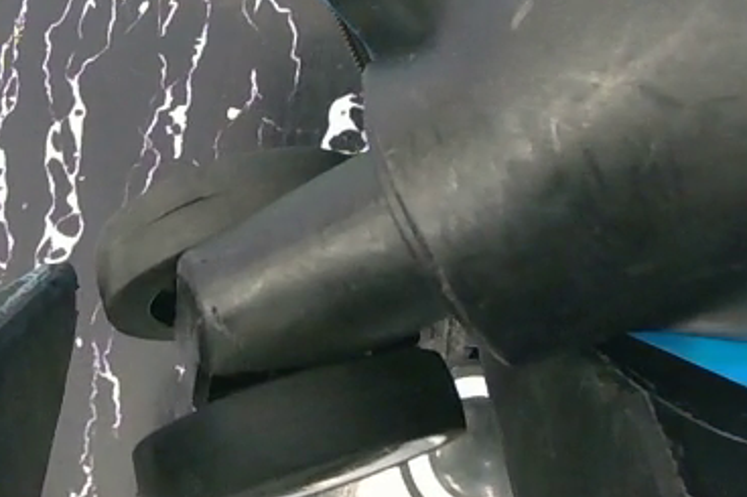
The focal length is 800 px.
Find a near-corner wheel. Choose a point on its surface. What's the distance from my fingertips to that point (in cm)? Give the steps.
Where the fingertips would meet: pixel (272, 287), depth ≈ 14.9 cm
Near-corner wheel: pixel (275, 449), depth ≈ 10.7 cm
Ahead = object depth - fingertip depth = 10.7 - 14.9 = -4.2 cm
Right of the fingertips ≈ 0.1 cm
Down from the fingertips ≈ 1.7 cm
Total distance = √(ahead² + right² + down²) = √((-4.2)² + 0.1² + 1.7²) = 4.5 cm
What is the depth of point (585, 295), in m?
0.09
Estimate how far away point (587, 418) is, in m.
0.10
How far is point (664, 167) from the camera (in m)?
0.08
